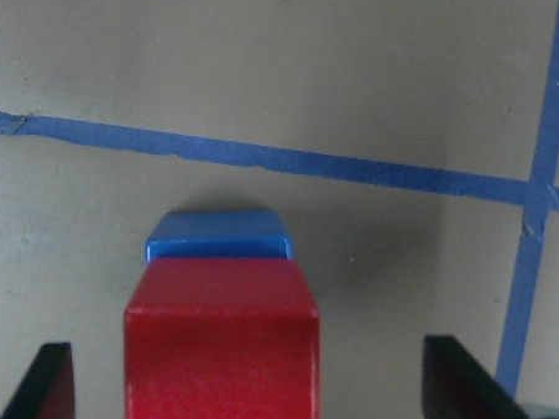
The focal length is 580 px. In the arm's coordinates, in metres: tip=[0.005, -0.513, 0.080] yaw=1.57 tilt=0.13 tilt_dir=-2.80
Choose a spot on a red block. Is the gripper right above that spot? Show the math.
Red block: pixel (221, 362)
Going straight down, the gripper lands at: (243, 351)
Offset right in the picture ≈ -0.006 m
Offset up in the picture ≈ 0.002 m
Picture right, in the arm's axes = (cos(yaw), sin(yaw)) = (cos(1.57), sin(1.57)) = (0.001, 1.000)
Picture up, in the arm's axes = (-sin(yaw), cos(yaw)) = (-1.000, 0.001)
Move = offset right × picture right + offset up × picture up = -0.006 × (0.001, 1.000) + 0.002 × (-1.000, 0.001) = (-0.002, -0.006) m
Goal = tip + move = (0.005, -0.513) + (-0.002, -0.006) = (0.003, -0.519) m
Length of the move = √((-0.002)² + (-0.006)²) = 0.006 m
Lined up (within 0.02 m)? 0.006 < 0.02, so yes
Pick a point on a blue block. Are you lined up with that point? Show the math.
Blue block: pixel (219, 232)
Going straight down, the gripper lands at: (243, 351)
Offset right in the picture ≈ -0.007 m
Offset up in the picture ≈ 0.027 m
Picture right, in the arm's axes = (cos(yaw), sin(yaw)) = (cos(1.57), sin(1.57)) = (0.001, 1.000)
Picture up, in the arm's axes = (-sin(yaw), cos(yaw)) = (-1.000, 0.001)
Move = offset right × picture right + offset up × picture up = -0.007 × (0.001, 1.000) + 0.027 × (-1.000, 0.001) = (-0.027, -0.007) m
Goal = tip + move = (0.005, -0.513) + (-0.027, -0.007) = (-0.022, -0.520) m
Length of the move = √((-0.027)² + (-0.007)²) = 0.028 m
Lined up (within 0.02 m)? 0.028 ≥ 0.02, so no
